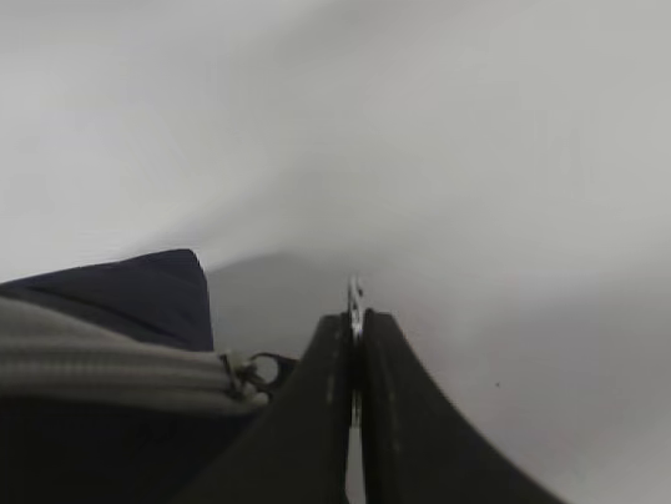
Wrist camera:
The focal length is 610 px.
<question>At what distance from the camera does the spot at column 646, row 292 appear? Measure in mm. Answer in JSON.</question>
<answer>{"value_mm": 247}</answer>
<question>What's the spatial distance between the spot at column 173, row 125 and the spot at column 132, row 5? Measure in mm. Answer in JSON.</question>
<answer>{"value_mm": 79}</answer>
<question>Range to the spot at column 173, row 125? Measure in mm. Answer in JSON.</question>
<answer>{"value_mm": 303}</answer>
<question>Of the spot at column 661, row 265 and the spot at column 132, row 5, which sits deeper in the scene? Answer in JSON.</question>
<answer>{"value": "spot at column 132, row 5"}</answer>
